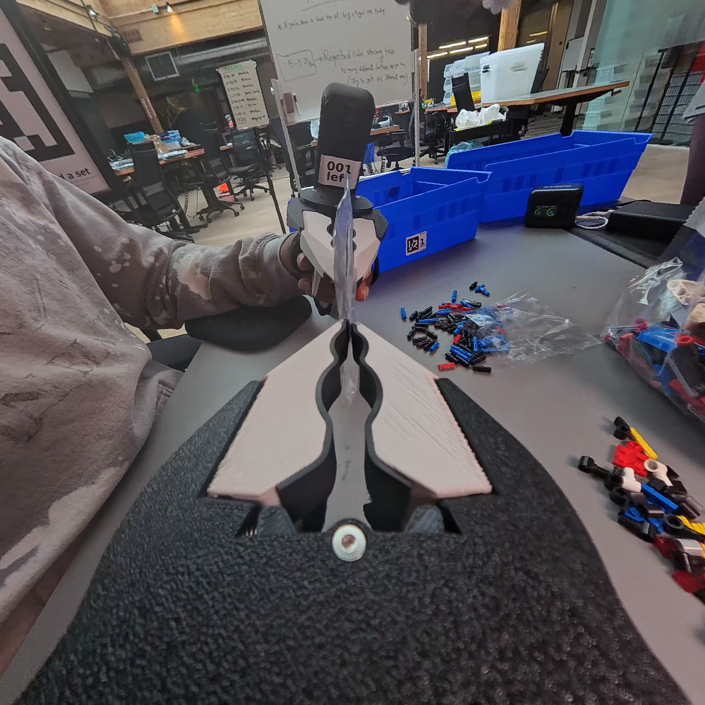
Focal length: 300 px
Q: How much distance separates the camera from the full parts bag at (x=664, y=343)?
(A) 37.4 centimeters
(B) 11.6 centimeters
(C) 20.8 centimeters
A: (C)
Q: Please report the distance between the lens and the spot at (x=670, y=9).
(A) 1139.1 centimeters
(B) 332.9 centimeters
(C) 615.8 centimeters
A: (B)
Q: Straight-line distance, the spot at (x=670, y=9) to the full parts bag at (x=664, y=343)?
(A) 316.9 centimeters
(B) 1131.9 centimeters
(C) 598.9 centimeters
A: (C)
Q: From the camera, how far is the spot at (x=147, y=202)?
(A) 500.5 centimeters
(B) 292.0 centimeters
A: (B)
